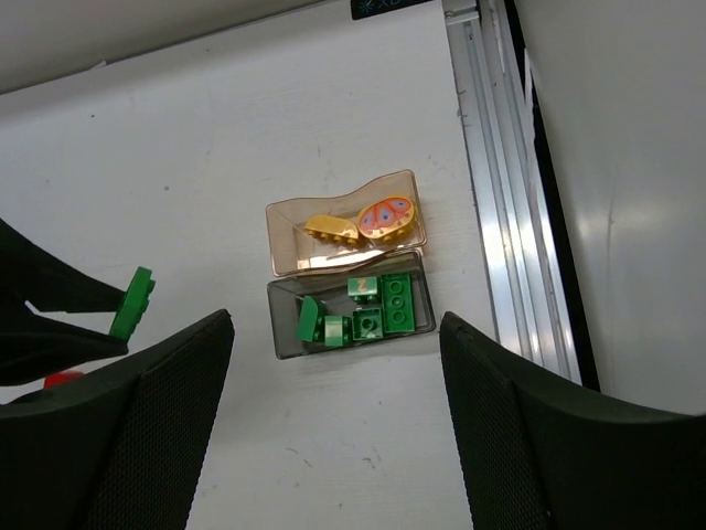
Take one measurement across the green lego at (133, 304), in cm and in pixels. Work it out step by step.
Physical size ~ 5.3 cm
Edge pixels: (118, 337), (150, 270)
Size in the image = sqrt((150 - 118)**2 + (337 - 270)**2) = 74 px
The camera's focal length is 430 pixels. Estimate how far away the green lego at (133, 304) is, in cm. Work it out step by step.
Depth = focal length * physical size / size in the image = 430 * 5.3 / 74 = 30.8 cm
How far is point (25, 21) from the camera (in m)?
0.574
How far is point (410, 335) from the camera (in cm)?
45.7
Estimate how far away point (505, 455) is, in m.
0.086
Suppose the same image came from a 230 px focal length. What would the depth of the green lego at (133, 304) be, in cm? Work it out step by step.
Depth = focal length * physical size / size in the image = 230 * 5.3 / 74 = 16.5 cm
